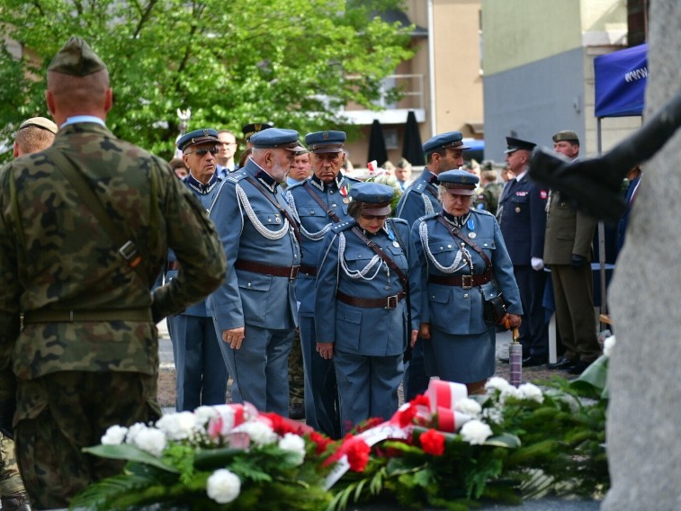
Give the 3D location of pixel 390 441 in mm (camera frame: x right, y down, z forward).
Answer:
(176, 650, 4308)

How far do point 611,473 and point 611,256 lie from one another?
781 cm

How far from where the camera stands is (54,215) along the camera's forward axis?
13.2 feet

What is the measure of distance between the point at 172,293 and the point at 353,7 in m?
27.5

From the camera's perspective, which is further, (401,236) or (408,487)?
(401,236)

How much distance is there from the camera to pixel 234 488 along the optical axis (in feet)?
12.3

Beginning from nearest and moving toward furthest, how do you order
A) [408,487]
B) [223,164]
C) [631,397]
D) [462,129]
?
1. [631,397]
2. [408,487]
3. [223,164]
4. [462,129]

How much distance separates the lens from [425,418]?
439cm

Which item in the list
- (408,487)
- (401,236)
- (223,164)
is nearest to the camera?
(408,487)

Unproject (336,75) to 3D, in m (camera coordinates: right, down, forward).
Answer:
(-0.07, -3.75, 25.59)

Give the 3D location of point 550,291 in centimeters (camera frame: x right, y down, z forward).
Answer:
(198, 34, 1162)

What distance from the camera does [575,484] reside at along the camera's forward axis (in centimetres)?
427

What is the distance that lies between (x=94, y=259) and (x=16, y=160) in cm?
44

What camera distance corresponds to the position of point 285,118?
23.4 meters

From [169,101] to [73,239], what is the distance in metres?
17.9

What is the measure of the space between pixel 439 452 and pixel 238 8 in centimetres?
1915

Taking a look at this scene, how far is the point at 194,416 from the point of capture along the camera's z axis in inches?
161

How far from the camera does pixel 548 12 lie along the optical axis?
2250 cm

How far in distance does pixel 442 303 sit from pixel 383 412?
795 millimetres

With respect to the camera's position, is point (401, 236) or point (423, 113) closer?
point (401, 236)

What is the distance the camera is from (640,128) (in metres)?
3.45

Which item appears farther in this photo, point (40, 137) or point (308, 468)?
point (40, 137)

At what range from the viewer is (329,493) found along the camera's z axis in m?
4.03
